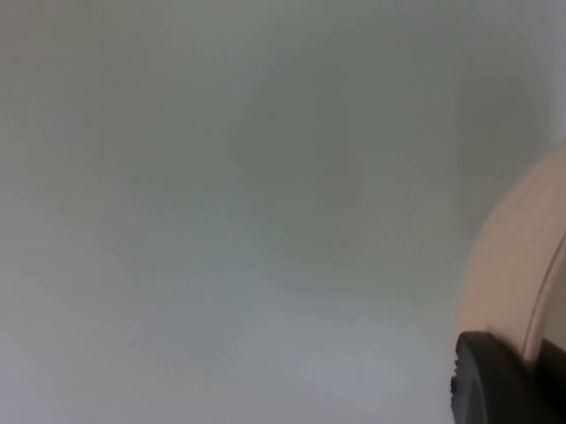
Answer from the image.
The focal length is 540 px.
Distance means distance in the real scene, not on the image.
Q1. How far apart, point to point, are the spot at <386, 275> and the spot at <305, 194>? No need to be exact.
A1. It's about 0.05m.

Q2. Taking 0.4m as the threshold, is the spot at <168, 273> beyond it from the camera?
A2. no

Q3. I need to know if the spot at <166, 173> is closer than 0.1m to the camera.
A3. no

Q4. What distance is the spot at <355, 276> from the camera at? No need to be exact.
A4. Maybe 0.25m.

